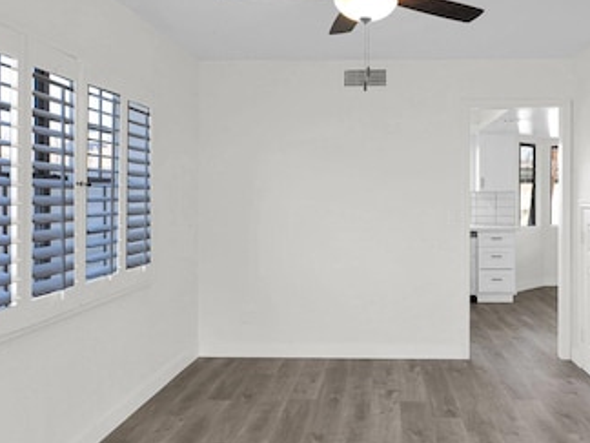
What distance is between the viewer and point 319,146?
196 inches

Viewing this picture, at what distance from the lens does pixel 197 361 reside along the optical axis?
5.02m

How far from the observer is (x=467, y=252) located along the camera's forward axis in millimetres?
4831

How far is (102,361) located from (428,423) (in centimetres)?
190

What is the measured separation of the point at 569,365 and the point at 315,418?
2208 millimetres

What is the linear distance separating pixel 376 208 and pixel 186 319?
1756 millimetres

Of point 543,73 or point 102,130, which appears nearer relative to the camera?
point 102,130

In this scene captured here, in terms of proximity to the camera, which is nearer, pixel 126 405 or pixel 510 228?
pixel 126 405

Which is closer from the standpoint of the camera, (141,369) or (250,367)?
(141,369)

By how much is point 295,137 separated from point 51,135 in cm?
242

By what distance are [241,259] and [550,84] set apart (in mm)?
2943

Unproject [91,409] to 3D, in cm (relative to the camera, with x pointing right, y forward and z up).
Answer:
(-108, 343, -101)

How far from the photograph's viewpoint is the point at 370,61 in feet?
15.8

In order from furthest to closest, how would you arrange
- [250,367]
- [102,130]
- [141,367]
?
[250,367], [141,367], [102,130]

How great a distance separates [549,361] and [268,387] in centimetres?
226

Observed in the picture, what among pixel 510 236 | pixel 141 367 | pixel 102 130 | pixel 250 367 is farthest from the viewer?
pixel 510 236

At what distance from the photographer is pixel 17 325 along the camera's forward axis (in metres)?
2.67

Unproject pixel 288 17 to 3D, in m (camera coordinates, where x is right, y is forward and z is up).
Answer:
(-0.03, 3.69, 1.28)

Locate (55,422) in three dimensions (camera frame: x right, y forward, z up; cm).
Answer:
(-113, 307, -96)

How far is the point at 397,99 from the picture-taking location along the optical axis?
15.9ft

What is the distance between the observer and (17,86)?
257 centimetres

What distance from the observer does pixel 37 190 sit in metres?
2.87

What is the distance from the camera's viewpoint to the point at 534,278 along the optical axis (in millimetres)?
8412
